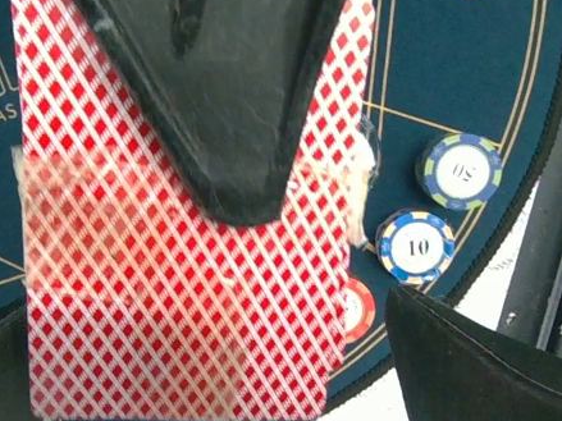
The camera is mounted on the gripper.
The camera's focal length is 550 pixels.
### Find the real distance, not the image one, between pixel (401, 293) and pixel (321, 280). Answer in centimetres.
3.6 centimetres.

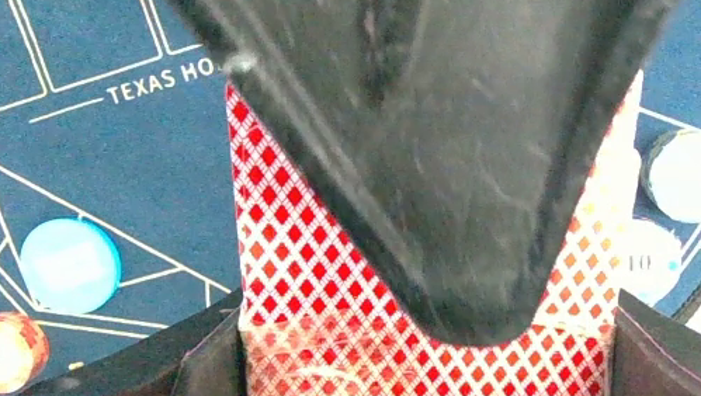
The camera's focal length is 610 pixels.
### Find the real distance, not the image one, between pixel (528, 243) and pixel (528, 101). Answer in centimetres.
1.8 centimetres.

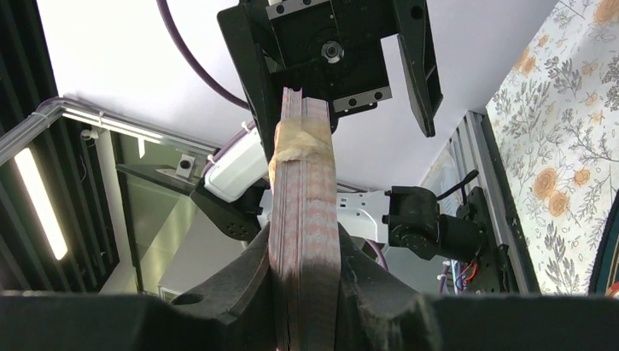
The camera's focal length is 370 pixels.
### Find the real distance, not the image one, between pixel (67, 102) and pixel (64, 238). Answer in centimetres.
277.1 centimetres.

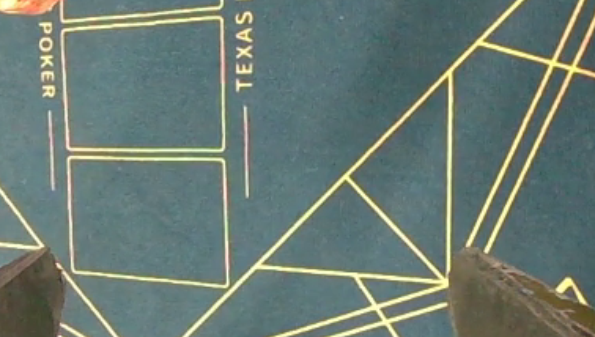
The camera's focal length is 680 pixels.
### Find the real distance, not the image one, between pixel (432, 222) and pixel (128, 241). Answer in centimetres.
14.7 centimetres.

